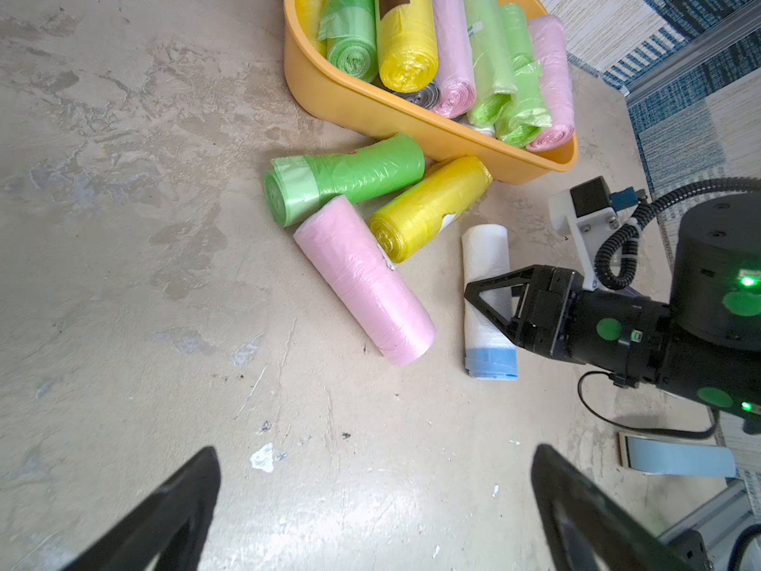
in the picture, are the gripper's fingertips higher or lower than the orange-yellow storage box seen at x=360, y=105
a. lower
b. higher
a
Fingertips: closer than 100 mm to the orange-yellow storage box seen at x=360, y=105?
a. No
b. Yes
a
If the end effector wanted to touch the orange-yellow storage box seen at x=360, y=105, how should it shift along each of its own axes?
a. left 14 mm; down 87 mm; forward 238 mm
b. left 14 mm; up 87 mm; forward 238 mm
b
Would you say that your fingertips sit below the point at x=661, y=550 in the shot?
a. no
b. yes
a
